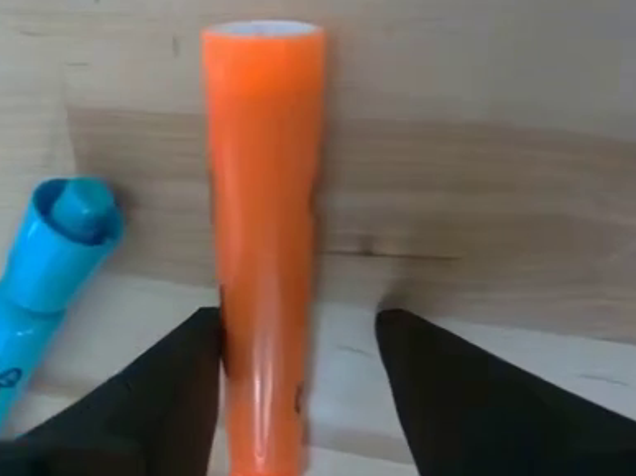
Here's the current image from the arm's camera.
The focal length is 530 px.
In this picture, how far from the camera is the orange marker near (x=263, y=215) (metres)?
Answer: 0.078 metres
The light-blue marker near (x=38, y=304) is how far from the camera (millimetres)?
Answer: 89 millimetres
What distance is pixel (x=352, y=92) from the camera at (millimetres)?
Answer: 80 millimetres
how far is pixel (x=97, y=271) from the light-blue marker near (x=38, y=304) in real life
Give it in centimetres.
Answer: 1.2 centimetres
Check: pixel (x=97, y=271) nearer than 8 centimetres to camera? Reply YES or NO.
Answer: NO
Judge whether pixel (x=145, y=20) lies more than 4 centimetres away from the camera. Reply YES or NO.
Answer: YES
